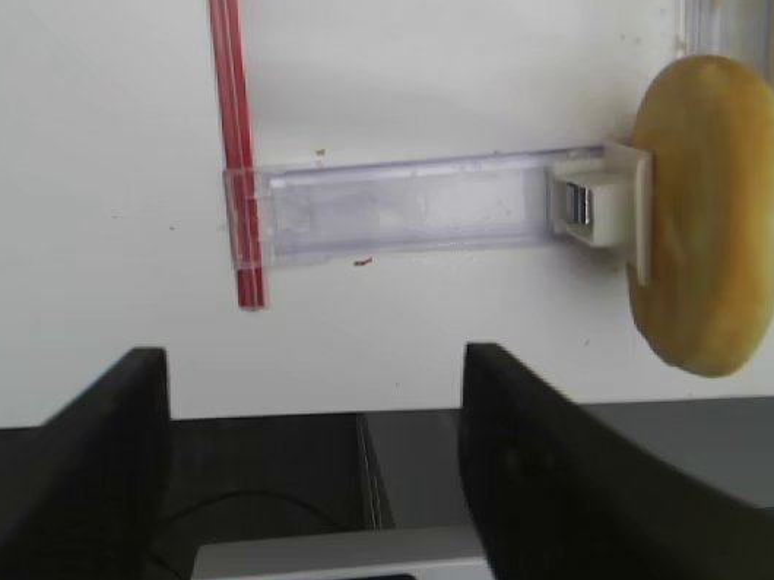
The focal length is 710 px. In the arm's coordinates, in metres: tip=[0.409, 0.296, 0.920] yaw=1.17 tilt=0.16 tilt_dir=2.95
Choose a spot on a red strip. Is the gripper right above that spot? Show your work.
Red strip: at (243, 235)
Going straight down, the gripper lands at: (323, 217)
Gap right in the picture ≈ -0.031 m
Gap up in the picture ≈ -0.008 m
Picture right, in the arm's axes = (cos(yaw), sin(yaw)) = (cos(1.17), sin(1.17)) = (0.390, 0.921)
Picture up, in the arm's axes = (-sin(yaw), cos(yaw)) = (-0.921, 0.390)
Move = gap right · picture right + gap up · picture up = -0.031 · (0.390, 0.921) + (-0.008) · (-0.921, 0.390) = (-0.005, -0.032) m
Target = tip + move = (0.409, 0.296) + (-0.005, -0.032) = (0.404, 0.264) m
Distance to move = √((-0.005)² + (-0.032)²) = 0.032 m
Lined up (within 0.02 m)? 0.032 ≥ 0.02, so no
